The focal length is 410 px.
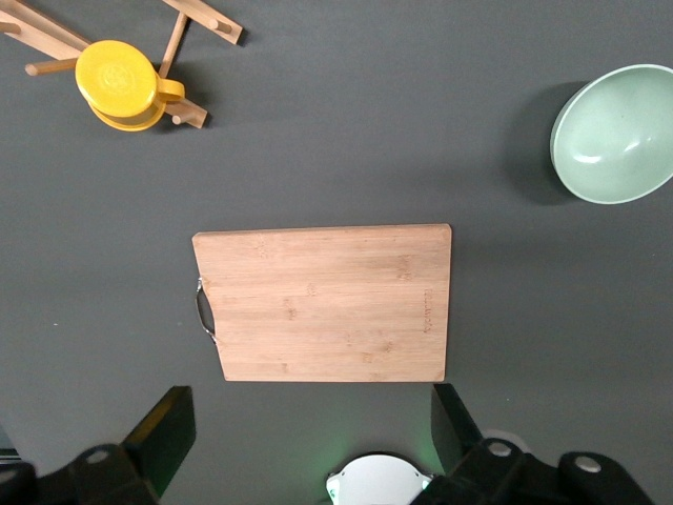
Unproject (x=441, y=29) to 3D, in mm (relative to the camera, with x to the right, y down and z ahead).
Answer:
(106, -237, 422)

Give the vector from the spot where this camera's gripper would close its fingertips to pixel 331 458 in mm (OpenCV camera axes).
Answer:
(-3, 280, 525)

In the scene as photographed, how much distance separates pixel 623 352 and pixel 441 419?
564 mm

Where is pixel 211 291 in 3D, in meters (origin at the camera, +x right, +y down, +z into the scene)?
(-0.176, 0.048, 0.560)

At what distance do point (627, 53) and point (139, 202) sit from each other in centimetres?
58.5

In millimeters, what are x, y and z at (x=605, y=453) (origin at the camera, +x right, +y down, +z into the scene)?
(419, 311, 638)

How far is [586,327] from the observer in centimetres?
55.0

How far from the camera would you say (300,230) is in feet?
1.70

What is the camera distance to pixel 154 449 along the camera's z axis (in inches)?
4.67

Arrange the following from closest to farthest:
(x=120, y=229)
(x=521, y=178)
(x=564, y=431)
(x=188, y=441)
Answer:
(x=188, y=441), (x=521, y=178), (x=120, y=229), (x=564, y=431)

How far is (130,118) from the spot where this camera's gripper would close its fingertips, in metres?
0.35

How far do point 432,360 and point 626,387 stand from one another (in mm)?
287

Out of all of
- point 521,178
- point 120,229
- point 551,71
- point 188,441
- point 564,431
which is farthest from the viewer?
point 564,431

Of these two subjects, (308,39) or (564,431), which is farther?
(564,431)

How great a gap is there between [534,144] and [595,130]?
0.06 m

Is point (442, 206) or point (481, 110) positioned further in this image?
point (442, 206)

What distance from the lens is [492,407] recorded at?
619 millimetres

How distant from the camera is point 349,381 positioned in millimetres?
604

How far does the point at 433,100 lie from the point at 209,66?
0.25 m

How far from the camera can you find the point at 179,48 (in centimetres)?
44.9

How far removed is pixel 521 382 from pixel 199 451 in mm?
549

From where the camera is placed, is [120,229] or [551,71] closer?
[551,71]

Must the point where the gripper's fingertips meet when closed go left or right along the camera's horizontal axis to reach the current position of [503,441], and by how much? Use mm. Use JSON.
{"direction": "right", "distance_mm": 54}

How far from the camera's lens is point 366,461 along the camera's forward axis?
2.200ft

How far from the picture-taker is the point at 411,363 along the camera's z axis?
58.2 cm

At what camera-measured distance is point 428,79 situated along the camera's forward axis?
1.451ft

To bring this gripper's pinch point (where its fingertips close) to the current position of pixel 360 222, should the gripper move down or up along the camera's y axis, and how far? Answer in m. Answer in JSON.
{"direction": "up", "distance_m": 0.105}
